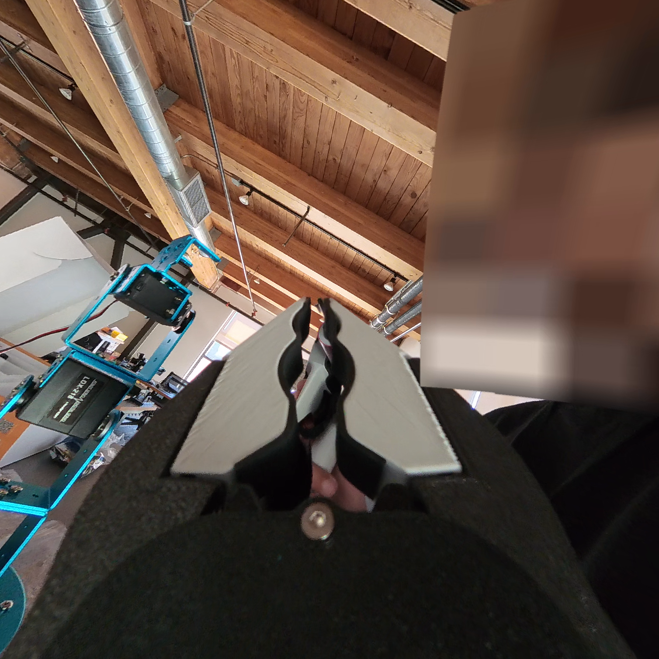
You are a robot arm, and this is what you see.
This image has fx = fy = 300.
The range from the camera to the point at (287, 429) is 0.072 meters.
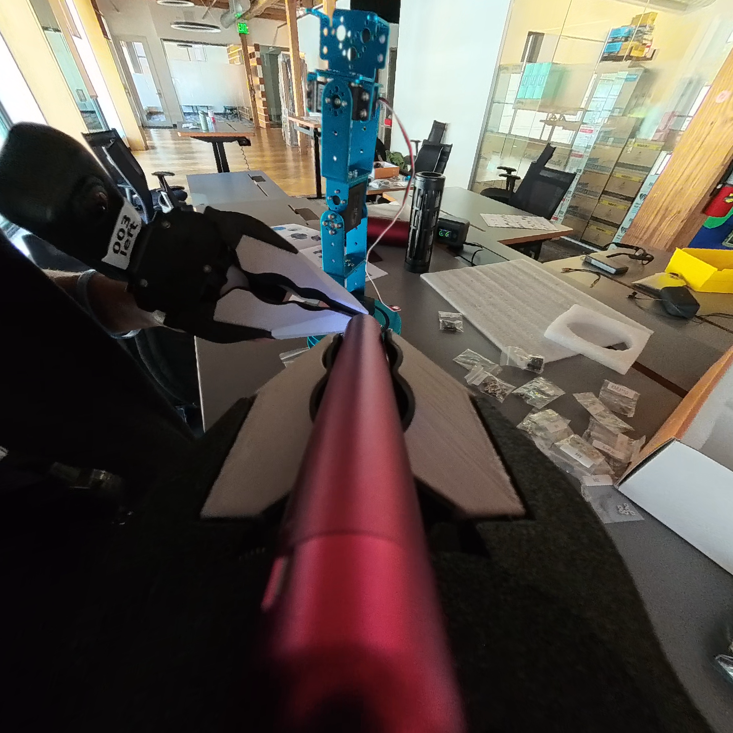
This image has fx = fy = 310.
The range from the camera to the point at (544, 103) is 3.911 meters.
